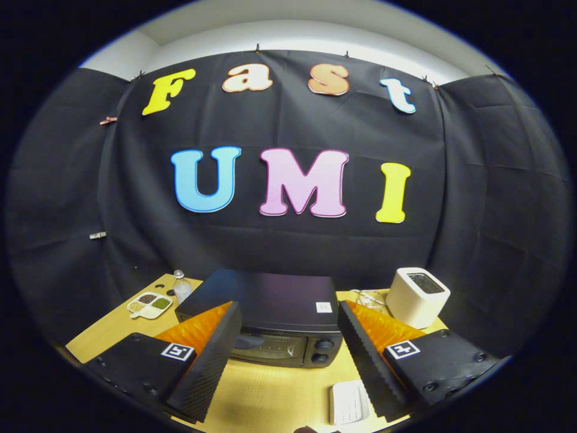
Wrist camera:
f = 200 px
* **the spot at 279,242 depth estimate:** 80 centimeters
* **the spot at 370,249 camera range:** 82 centimeters
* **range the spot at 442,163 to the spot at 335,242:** 77 centimeters
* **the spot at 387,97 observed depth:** 73 centimeters
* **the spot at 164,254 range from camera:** 79 centimeters
